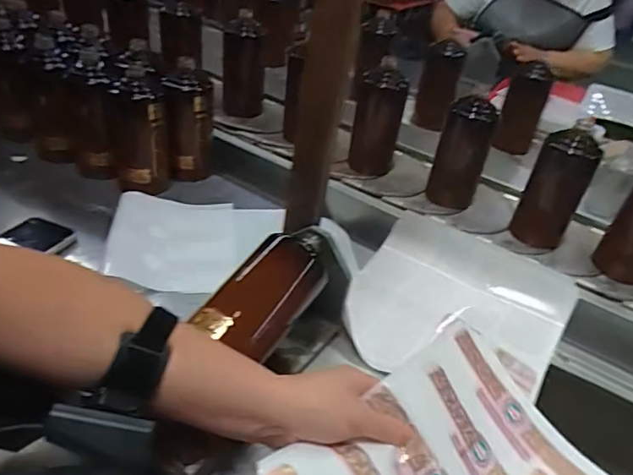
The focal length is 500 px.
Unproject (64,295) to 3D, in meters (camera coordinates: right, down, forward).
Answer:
(-0.170, 0.039, 0.342)

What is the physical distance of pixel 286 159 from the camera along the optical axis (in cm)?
84.4

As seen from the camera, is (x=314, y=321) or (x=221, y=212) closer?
(x=314, y=321)

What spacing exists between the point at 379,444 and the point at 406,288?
0.961 feet

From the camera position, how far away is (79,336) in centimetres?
33.8

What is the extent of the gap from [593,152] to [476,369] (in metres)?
0.377

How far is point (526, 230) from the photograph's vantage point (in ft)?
2.605

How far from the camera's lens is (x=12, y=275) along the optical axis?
0.330 meters

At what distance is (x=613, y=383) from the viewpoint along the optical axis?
2.007 ft

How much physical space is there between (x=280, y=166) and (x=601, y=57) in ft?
3.659

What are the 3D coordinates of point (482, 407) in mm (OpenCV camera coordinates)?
(168, 172, 500)

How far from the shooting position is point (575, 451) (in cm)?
50.5

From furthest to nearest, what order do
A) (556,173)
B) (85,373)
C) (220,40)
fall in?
(220,40)
(556,173)
(85,373)

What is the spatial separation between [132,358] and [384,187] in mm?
573

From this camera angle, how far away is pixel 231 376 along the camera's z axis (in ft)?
1.257

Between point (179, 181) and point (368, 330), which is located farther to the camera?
point (179, 181)

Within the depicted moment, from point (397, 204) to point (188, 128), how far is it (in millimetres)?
350

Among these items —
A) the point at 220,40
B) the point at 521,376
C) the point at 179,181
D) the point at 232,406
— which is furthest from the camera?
the point at 220,40

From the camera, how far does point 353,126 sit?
0.958 meters

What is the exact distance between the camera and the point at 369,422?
41.6cm

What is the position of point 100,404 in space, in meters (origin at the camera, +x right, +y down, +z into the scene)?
(-0.148, 0.114, 0.346)

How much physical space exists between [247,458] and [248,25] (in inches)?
27.87
